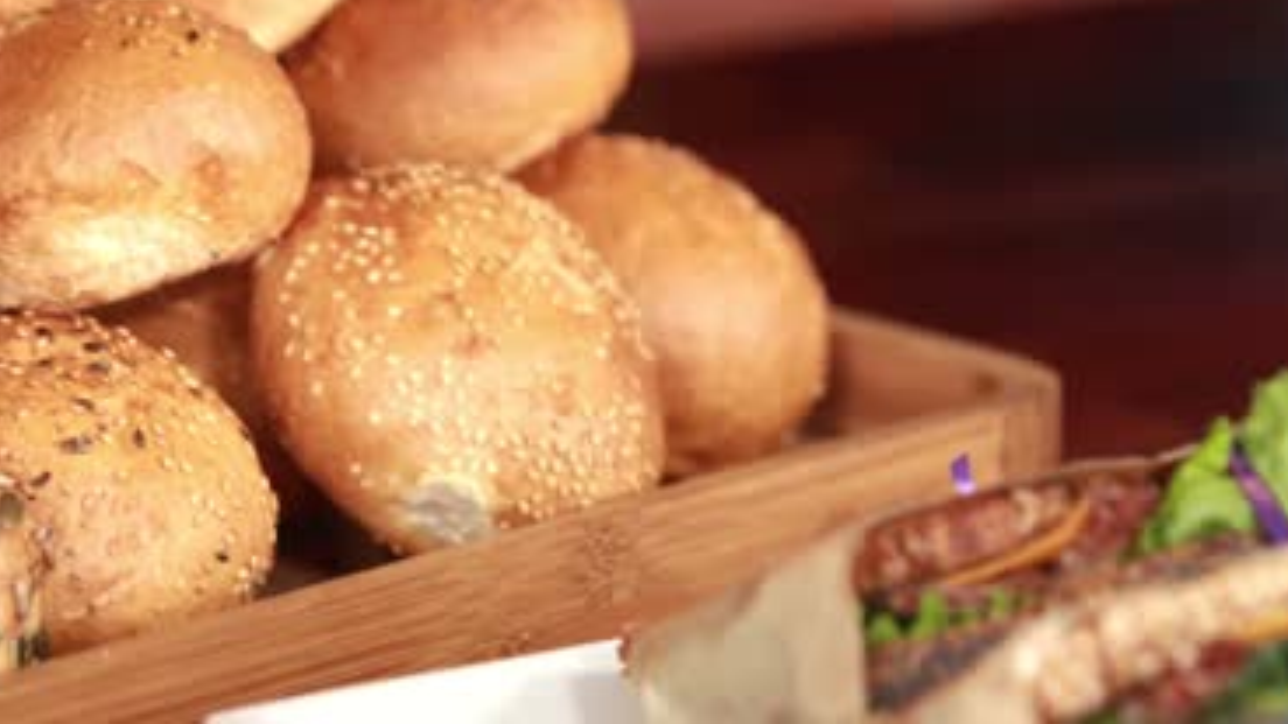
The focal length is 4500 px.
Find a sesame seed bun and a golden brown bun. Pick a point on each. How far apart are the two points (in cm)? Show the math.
Sesame seed bun: at (453, 358), depth ≈ 100.9 cm
Golden brown bun: at (99, 155), depth ≈ 98.8 cm
Offset in the image plane ≈ 8.9 cm
Depth offset = 100.9 − 98.8 = 2.1 cm
Straight-line distance = √(offset in the image plane² + depth offset²) = √(8.9² + 2.1²) = 9.1 cm
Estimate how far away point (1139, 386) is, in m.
1.343
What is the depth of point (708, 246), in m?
1.107
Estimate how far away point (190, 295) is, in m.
1.052
